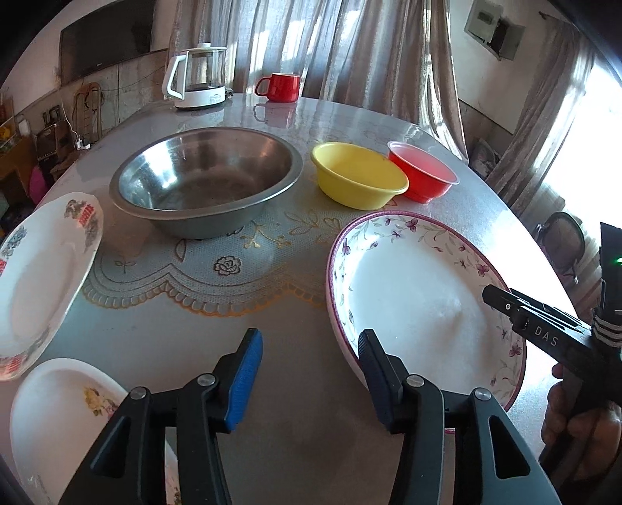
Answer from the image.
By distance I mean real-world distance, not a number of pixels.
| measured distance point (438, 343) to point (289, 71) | 71.9 in. |
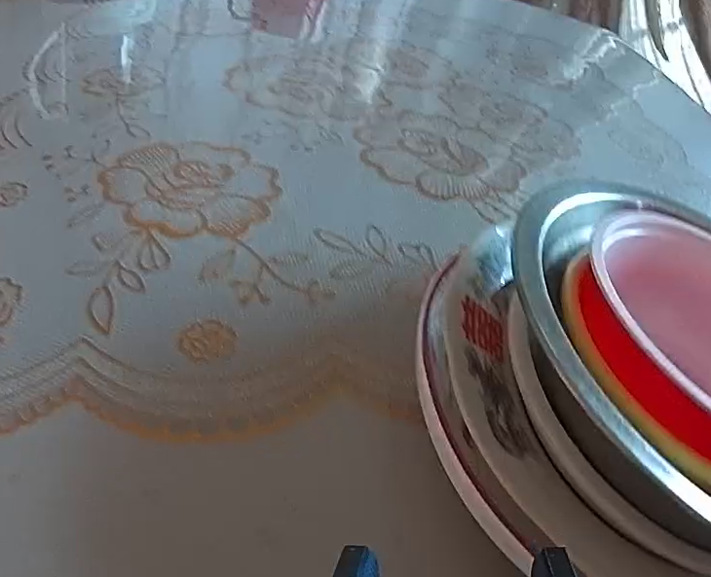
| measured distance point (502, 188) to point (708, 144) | 14.8 in. |
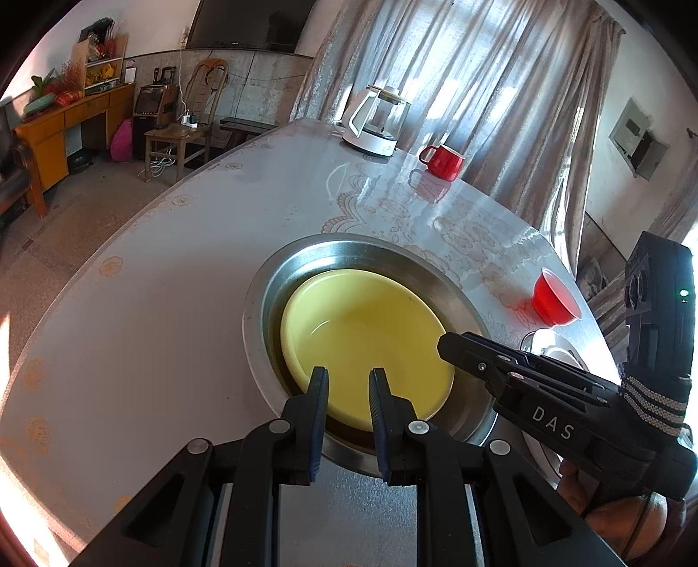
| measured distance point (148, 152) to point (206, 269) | 80.9 in. |
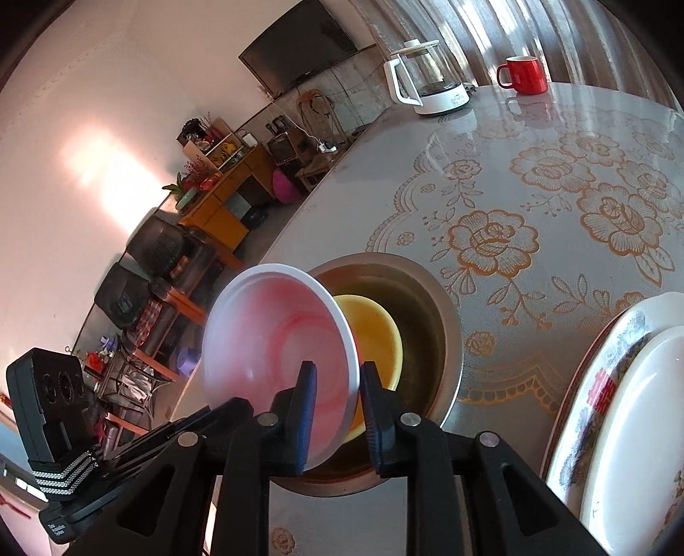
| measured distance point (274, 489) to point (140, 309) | 105.3 in. |
